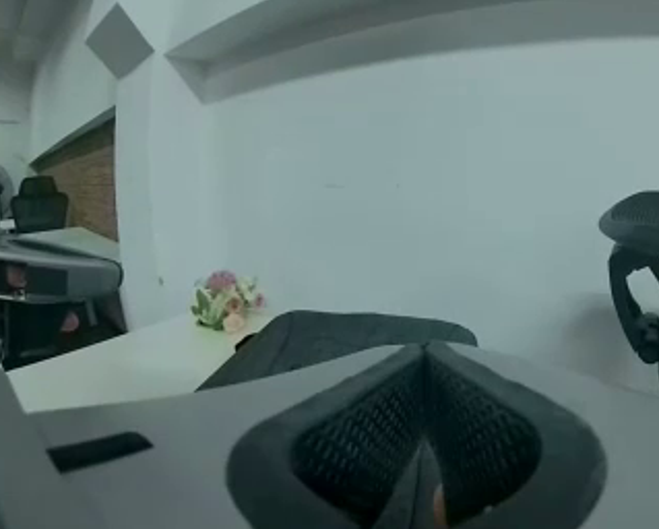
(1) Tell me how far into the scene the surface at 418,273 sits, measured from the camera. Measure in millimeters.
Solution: ~667 mm.
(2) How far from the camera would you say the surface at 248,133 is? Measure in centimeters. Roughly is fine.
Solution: ~89 cm.
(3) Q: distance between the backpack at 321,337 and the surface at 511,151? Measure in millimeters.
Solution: ~454 mm.
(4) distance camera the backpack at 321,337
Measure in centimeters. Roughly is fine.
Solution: ~43 cm.
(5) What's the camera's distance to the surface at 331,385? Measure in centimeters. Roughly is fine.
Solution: ~9 cm.
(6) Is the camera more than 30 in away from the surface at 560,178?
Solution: No.
